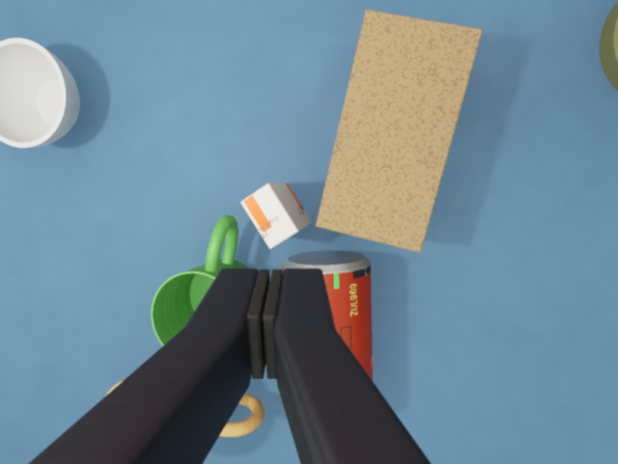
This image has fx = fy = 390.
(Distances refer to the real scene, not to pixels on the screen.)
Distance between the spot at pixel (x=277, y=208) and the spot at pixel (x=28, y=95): 26.4 cm
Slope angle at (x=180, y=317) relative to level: 88°
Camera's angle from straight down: 12°
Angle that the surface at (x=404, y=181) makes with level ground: 0°
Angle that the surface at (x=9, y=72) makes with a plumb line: 26°
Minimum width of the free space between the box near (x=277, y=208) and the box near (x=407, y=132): 1.2 cm
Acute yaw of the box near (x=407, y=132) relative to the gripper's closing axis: 77°
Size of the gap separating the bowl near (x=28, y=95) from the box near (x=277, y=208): 16.6 cm
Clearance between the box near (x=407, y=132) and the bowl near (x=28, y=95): 21.7 cm
